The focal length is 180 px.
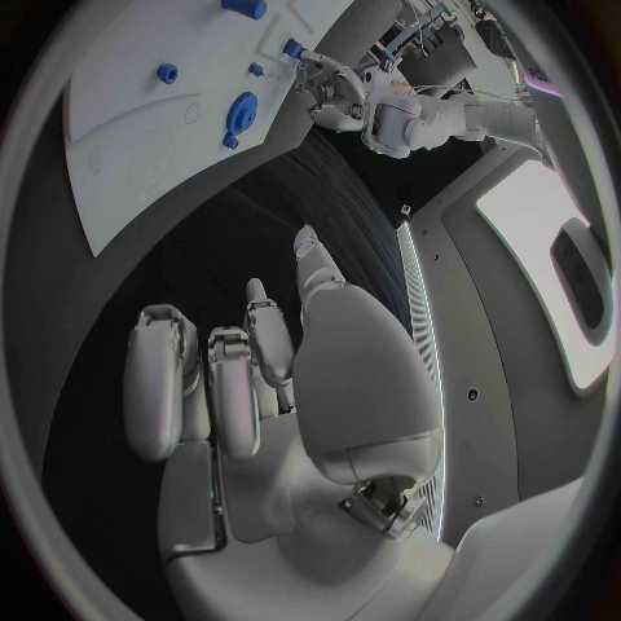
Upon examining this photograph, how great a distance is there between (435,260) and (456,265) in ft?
1.062

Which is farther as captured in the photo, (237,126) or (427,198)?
(427,198)

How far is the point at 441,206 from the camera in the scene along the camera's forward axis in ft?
6.585

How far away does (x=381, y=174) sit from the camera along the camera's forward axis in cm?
237.6

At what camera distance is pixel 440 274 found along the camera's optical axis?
1627mm

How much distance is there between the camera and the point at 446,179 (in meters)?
1.972

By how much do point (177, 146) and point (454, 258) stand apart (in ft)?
7.663

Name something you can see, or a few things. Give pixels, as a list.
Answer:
- board [128,144]

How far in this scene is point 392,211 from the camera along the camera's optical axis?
2.749 m

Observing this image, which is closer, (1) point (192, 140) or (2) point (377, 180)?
(1) point (192, 140)

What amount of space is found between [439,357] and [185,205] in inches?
70.77

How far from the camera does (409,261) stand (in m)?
2.178

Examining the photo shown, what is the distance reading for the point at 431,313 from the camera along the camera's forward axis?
5.037 ft

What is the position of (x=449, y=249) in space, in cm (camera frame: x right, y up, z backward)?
(174.0, 58.9, -163.2)

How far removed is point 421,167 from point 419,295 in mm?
1781

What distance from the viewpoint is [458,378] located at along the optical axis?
103.4 cm

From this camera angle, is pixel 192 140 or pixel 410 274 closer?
pixel 192 140

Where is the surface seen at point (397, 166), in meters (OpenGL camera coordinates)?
(1.474, 1.839, -2.196)
